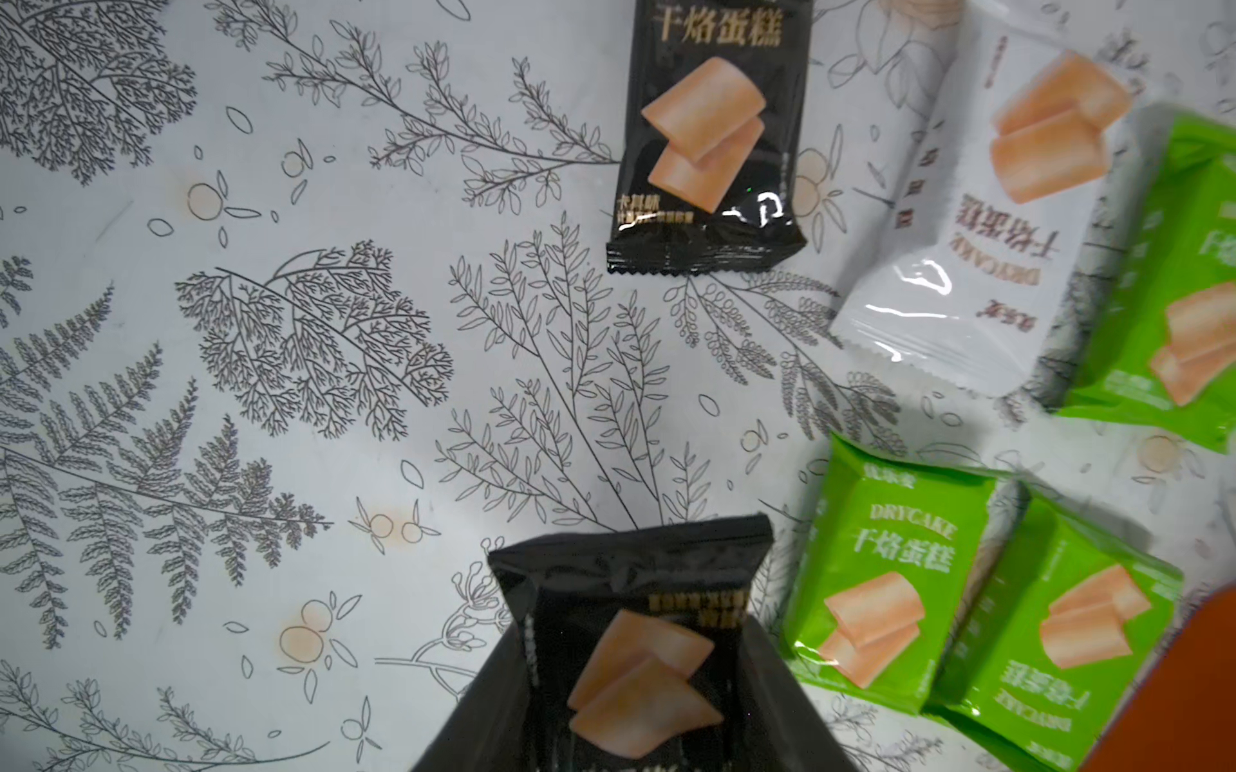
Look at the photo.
Prompt: Setting something down next to the green cookie packet at x=898, y=526 but not between the black packet at x=667, y=237 and the green cookie packet at x=898, y=526, which side of the green cookie packet at x=898, y=526 should it go, right or left?
Response: Right.

Prompt: Suppose this picture is shown in an ordinary, unmirrored preview. Does the green cookie packet at x=898, y=526 appear on the right or left side of the black packet at x=667, y=237?
Response: Right.

